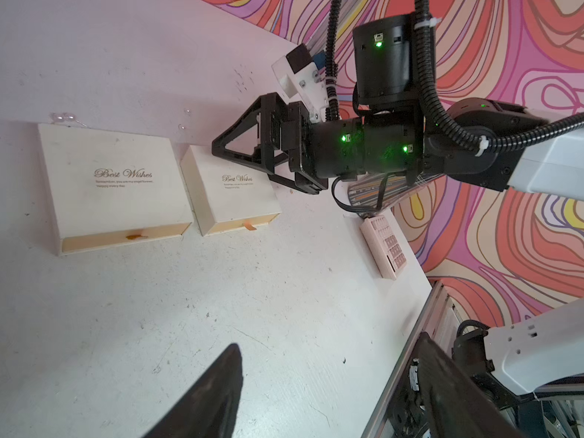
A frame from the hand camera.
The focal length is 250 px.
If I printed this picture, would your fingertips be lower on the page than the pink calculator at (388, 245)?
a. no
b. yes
b

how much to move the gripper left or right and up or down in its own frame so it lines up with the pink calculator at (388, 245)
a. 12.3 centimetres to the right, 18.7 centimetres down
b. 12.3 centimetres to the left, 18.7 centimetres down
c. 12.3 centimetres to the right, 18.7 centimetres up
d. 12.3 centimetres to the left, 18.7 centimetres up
a

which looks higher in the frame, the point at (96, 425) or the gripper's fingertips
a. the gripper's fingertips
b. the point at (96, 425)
a

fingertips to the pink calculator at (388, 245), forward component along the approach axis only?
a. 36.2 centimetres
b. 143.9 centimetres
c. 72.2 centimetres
a

